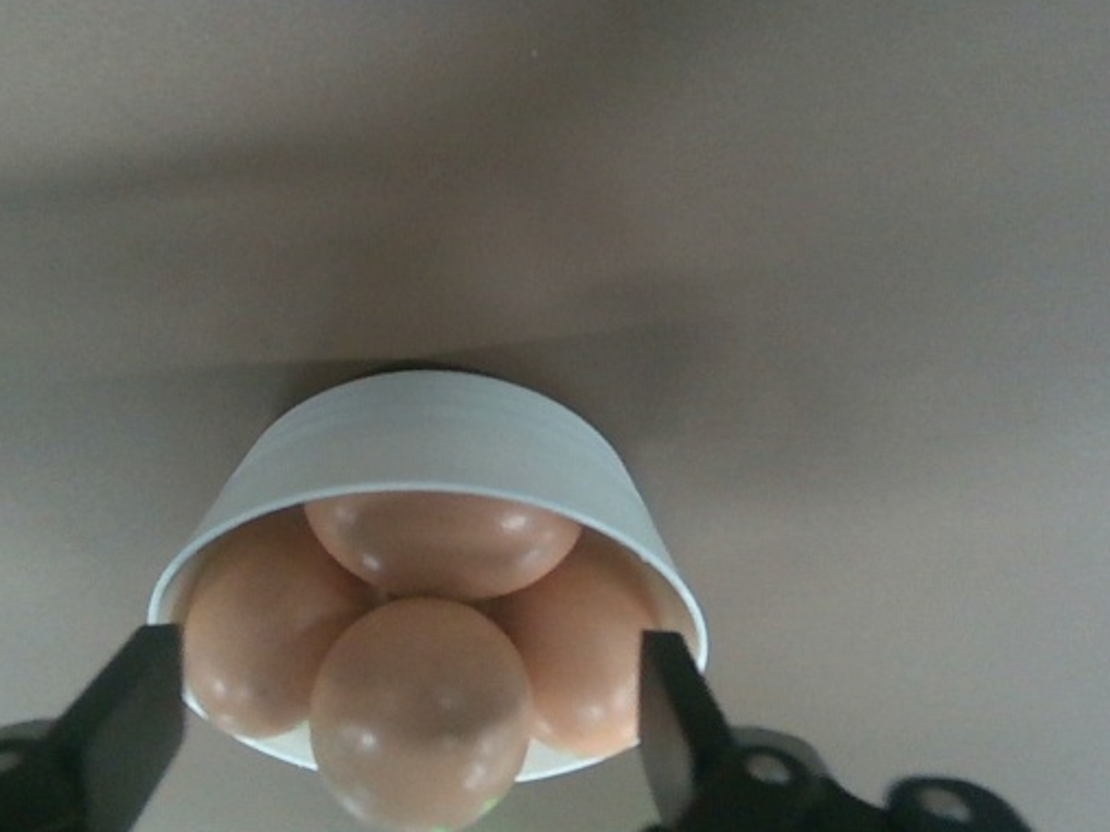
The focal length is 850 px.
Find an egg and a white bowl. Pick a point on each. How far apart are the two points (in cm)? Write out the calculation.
Egg: pixel (417, 541), depth ≈ 16.2 cm
White bowl: pixel (421, 430), depth ≈ 16.1 cm
Offset across the image ≈ 2.1 cm
Depth offset = 16.2 - 16.1 = 0.1 cm
Distance = √(offset across the image² + depth offset²) = √(2.1² + 0.1²) = 2.1 cm
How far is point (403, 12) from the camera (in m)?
0.141
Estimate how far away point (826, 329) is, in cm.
18.2
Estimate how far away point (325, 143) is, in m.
0.156
